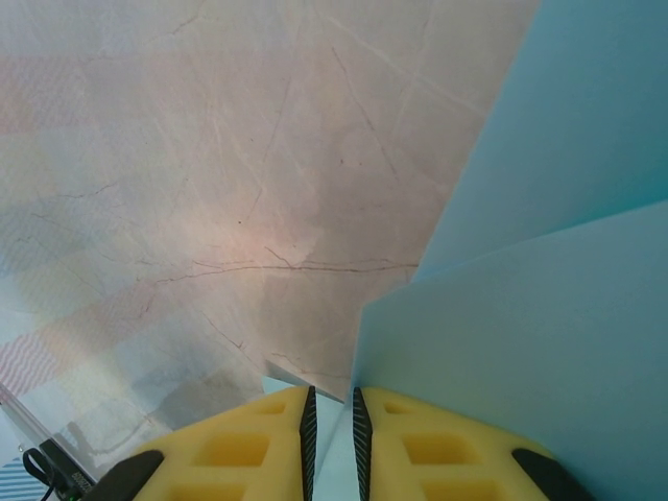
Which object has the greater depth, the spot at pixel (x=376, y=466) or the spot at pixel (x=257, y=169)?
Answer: the spot at pixel (x=257, y=169)
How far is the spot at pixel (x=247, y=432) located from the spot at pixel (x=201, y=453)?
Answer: 8 mm
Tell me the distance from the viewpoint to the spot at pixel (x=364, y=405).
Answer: 79 mm
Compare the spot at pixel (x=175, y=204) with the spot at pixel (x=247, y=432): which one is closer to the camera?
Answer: the spot at pixel (x=247, y=432)
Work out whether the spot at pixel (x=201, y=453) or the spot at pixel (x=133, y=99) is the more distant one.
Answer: the spot at pixel (x=133, y=99)
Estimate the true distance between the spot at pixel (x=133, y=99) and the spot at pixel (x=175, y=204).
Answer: 28 mm
